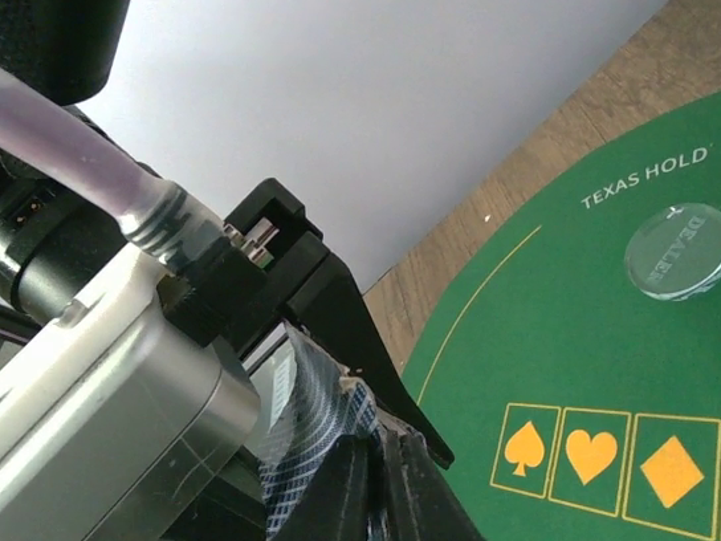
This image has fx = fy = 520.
Which of pixel (56, 48) and pixel (522, 112) is at the greater distance from the camera? Answer in a sentence.
I think pixel (522, 112).

Which of pixel (3, 435) and pixel (701, 360) is at the greater distance from the camera? Answer in a sentence.
I think pixel (701, 360).

Which of pixel (133, 228) and pixel (161, 101) is at the greater distance from the camera? Answer in a sentence.
I think pixel (161, 101).

